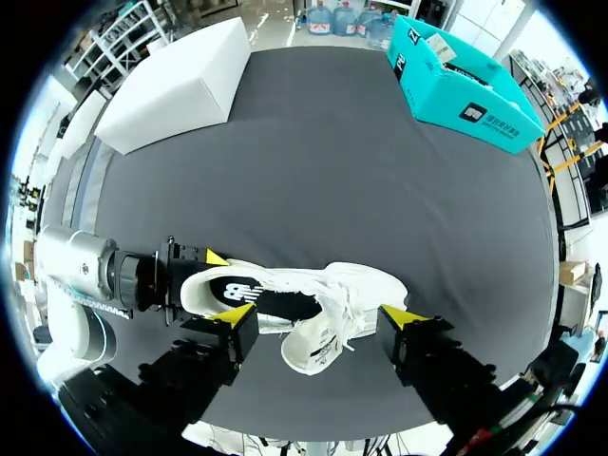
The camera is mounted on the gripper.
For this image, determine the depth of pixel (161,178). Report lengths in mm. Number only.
317
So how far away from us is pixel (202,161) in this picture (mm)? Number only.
321
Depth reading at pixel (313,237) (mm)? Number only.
303
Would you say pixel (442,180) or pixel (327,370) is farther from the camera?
pixel (442,180)
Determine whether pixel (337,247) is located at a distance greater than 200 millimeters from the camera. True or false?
True
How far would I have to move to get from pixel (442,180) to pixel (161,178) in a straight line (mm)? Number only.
575
